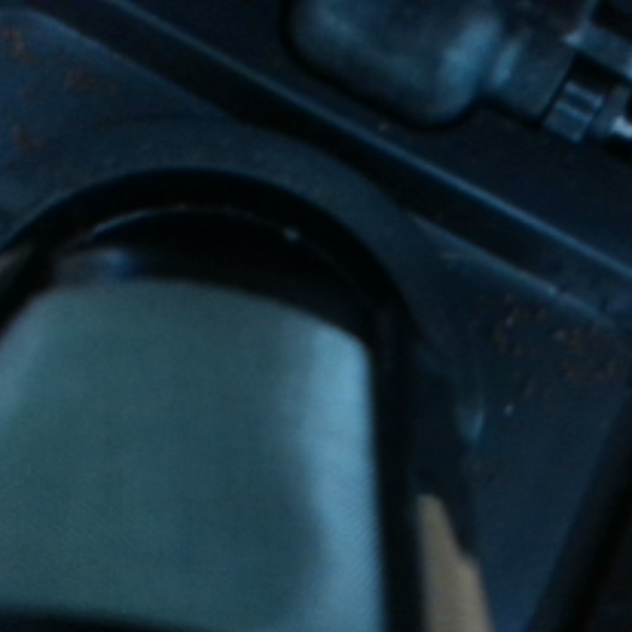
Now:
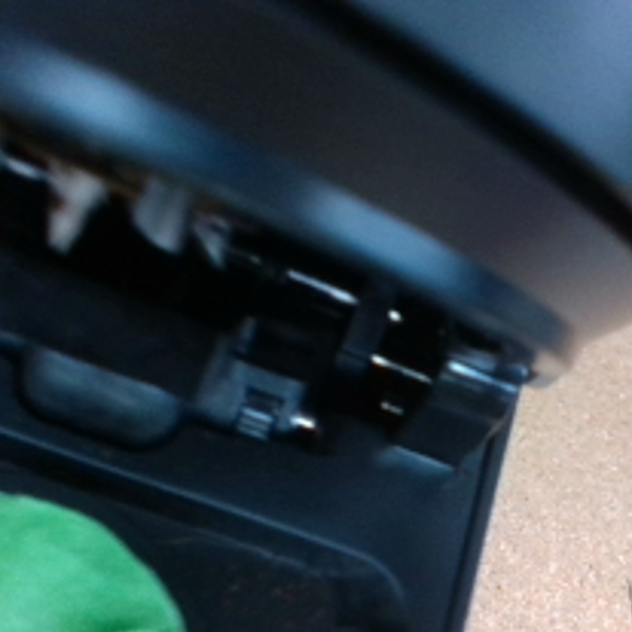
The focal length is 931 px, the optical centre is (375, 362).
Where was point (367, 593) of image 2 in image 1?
out of view
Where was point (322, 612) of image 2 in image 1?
[612, 367]
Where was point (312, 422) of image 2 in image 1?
out of view
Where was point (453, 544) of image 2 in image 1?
out of view
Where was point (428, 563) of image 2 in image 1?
out of view
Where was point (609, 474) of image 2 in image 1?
out of view
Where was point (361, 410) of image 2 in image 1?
out of view
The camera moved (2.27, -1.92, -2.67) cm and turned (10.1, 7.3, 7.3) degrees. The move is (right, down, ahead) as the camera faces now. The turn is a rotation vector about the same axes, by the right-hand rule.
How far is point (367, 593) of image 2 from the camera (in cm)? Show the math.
Match in image 1: out of view, so can't triangulate
Depth by eye ≈ 13.5 cm
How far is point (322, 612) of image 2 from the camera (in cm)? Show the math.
Match in image 1: (612, 367)
Lens distortion: small
With the camera's turn undone = (612, 367) rotated by (-10.1, -7.3, -7.3) degrees = (501, 508)
Shift in x = 501 − 322 = 179 px
Pixels from centre = 501 − 375 = 126 px
Depth = (focal length × move right − pixels from centre × move ahead) ÷ shift = (931 × 2.27 − 126 × (-2.67)) ÷ 179 = (2113.37 − (-336.42)) ÷ 179 = 2449.79 ÷ 179 = 13.7 cm
